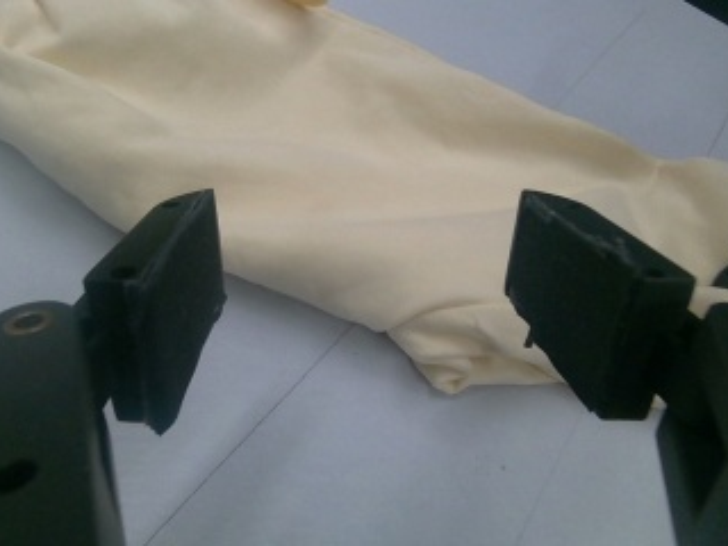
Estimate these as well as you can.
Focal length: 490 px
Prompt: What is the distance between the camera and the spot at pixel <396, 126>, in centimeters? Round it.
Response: 24 centimeters.

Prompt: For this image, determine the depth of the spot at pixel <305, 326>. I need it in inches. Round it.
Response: 8 inches.

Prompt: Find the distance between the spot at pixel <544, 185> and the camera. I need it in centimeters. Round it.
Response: 25 centimeters.

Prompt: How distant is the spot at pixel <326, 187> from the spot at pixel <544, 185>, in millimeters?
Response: 112 millimeters.

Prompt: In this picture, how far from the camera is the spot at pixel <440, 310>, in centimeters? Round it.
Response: 19 centimeters.

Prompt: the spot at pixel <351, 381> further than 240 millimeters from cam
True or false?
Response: False.

